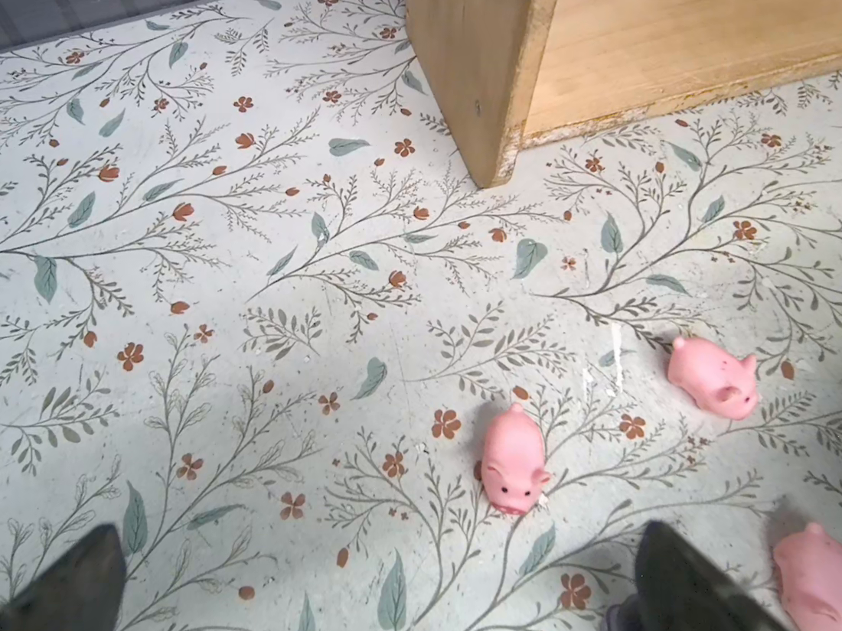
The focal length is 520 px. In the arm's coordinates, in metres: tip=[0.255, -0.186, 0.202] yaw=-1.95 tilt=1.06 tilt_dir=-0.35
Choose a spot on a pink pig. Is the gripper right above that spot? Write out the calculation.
Pink pig: pixel (824, 597)
Spot straight below the gripper: (393, 602)
Gap right in the picture ≈ 0.191 m
Gap up in the picture ≈ 0.000 m
Picture right, in the arm's axes = (cos(yaw), sin(yaw)) = (cos(-1.95), sin(-1.95)) = (-0.370, -0.929)
Picture up, in the arm's axes = (-sin(yaw), cos(yaw)) = (0.929, -0.370)
Move = gap right × picture right + gap up × picture up = 0.191 × (-0.370, -0.929) + 0.000 × (0.929, -0.370) = (-0.071, -0.177) m
Target = tip + move = (0.255, -0.186) + (-0.071, -0.177) = (0.184, -0.363) m
Length of the move = √((-0.071)² + (-0.177)²) = 0.191 m
Lined up (within 0.02 m)? 0.191 ≥ 0.02, so no
